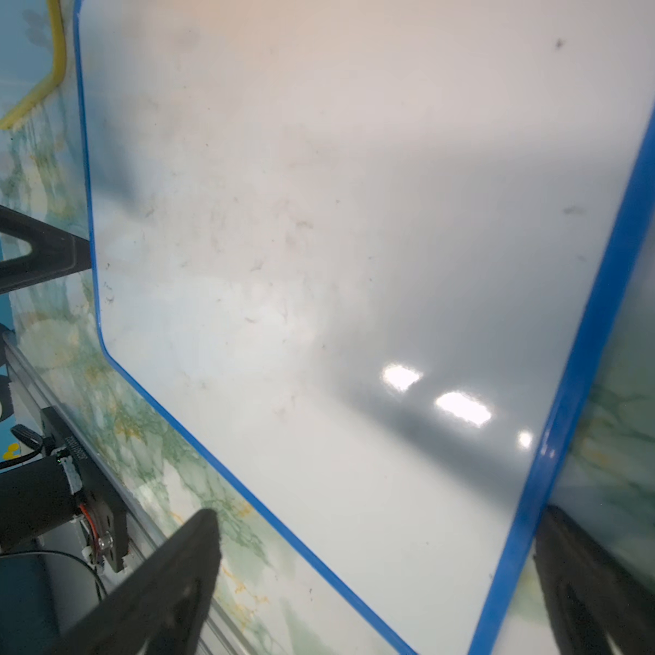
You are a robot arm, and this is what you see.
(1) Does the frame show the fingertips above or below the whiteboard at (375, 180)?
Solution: Below.
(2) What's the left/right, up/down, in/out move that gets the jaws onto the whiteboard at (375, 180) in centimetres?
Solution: Right 0.3 centimeters; up 7.5 centimeters; forward 4.9 centimeters.
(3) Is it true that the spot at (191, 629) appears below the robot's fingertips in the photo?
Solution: Yes.
